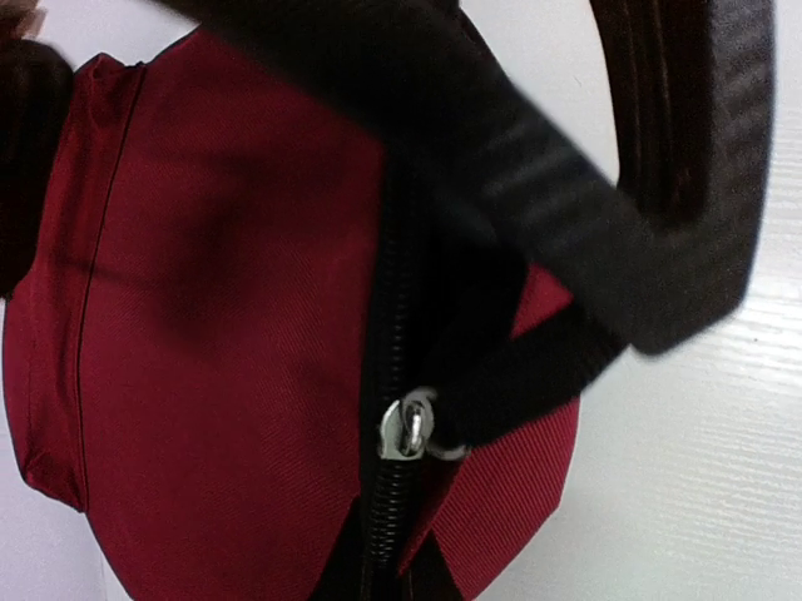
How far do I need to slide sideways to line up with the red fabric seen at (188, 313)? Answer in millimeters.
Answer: left 71 mm
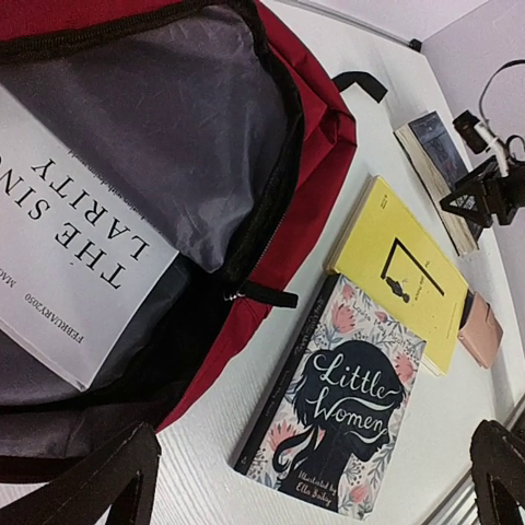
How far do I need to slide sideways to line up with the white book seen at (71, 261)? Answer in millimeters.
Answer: left 114 mm
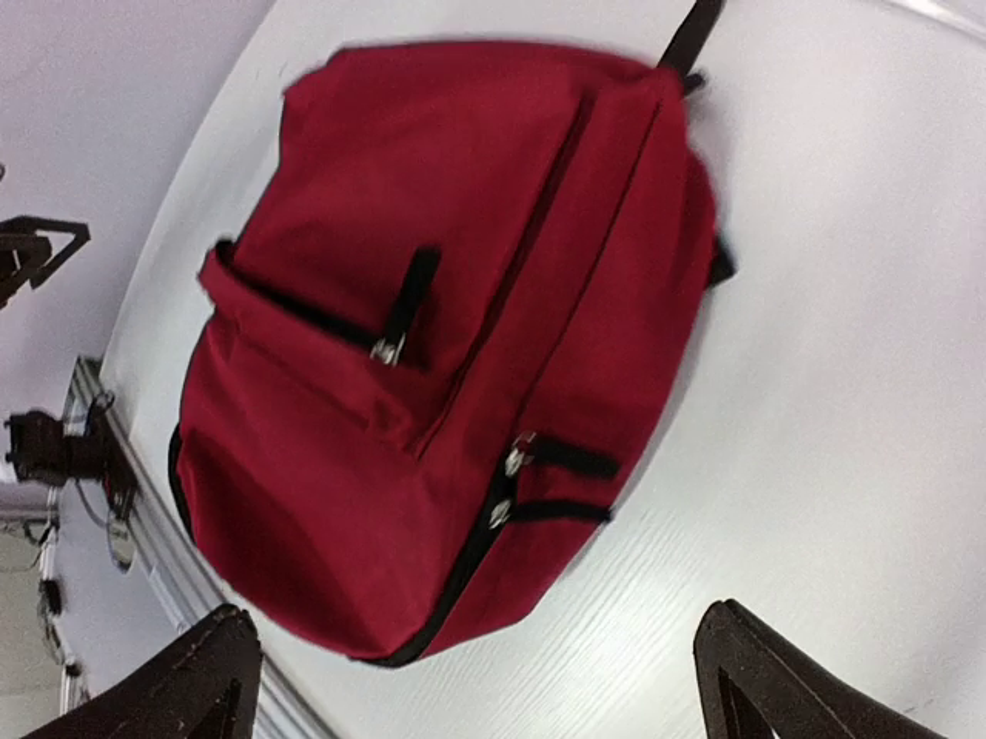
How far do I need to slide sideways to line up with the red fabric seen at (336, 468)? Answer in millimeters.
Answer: left 77 mm
